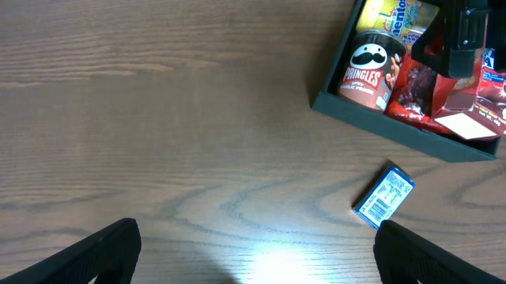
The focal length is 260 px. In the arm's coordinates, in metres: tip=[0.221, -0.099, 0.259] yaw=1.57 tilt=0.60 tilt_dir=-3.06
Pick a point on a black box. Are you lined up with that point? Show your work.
Black box: pixel (452, 149)
Where the gripper would land if it went straight down: (265, 193)
Gap right in the image: about 0.215 m
Gap up in the image: about 0.054 m
Image right, in the arm's axes = (cos(yaw), sin(yaw)) = (cos(1.57), sin(1.57)) = (0.001, 1.000)
Image up, in the arm's axes = (-sin(yaw), cos(yaw)) = (-1.000, 0.001)
Move = gap right * image right + gap up * image up = 0.215 * (0.001, 1.000) + 0.054 * (-1.000, 0.001) = (-0.054, 0.215) m
Goal = tip + move = (0.221, -0.099) + (-0.054, 0.215) = (0.167, 0.116) m
Length of the move = sqrt((-0.054)^2 + 0.215^2) = 0.222 m
Lined up (within 0.02 m)? 0.222 >= 0.02, so no
